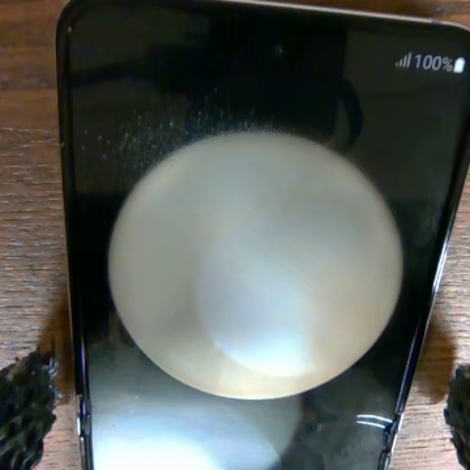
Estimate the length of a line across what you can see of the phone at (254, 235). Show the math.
Real size ≈ 7.7 cm
Opposite edges: (67, 235), (448, 235)
Apparent size = 448 - 67 = 381 px
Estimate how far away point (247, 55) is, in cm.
7.4
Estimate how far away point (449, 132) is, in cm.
8.0
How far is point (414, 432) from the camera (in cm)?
10.7
